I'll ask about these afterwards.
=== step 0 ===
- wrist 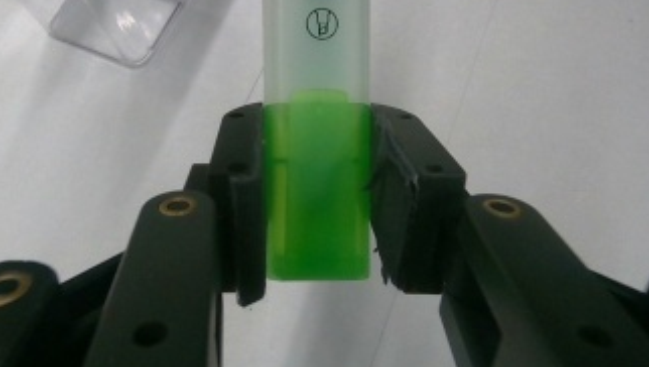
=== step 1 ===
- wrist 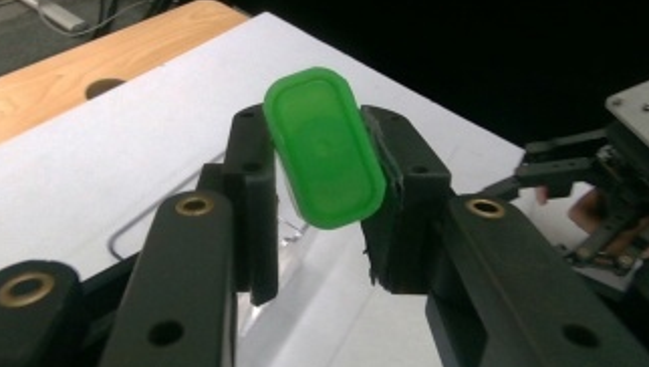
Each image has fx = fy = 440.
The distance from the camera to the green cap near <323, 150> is 88 millimeters.
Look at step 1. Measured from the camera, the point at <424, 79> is 925 millimeters away.
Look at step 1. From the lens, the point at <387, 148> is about 96 millimeters away.
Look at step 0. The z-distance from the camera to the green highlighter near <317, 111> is 89 millimeters.
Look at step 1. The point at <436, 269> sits 90 millimeters from the camera.
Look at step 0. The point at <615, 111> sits 207 millimeters from the camera.
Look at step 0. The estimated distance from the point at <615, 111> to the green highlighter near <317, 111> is 178 millimeters.
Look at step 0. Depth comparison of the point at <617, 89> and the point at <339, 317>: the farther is the point at <617, 89>.
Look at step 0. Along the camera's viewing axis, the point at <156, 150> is 194 millimeters out.
